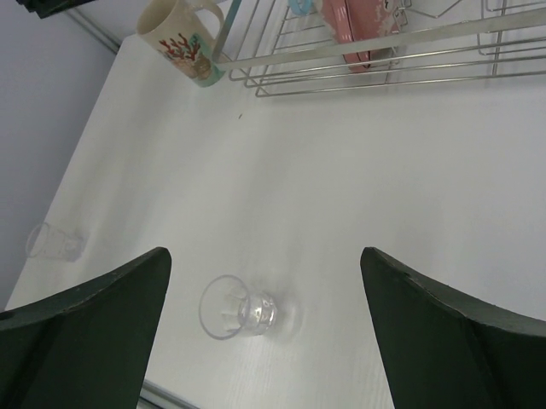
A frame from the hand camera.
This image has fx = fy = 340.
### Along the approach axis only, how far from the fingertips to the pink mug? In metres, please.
0.318 m

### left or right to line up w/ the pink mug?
right

